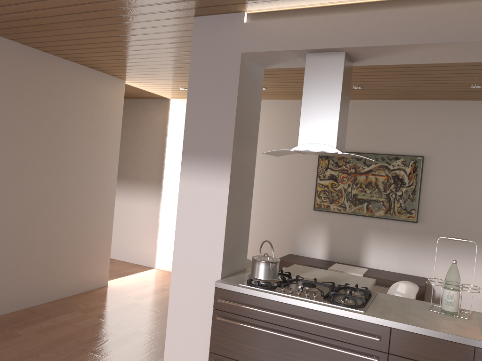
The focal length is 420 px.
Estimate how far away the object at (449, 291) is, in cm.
248.1
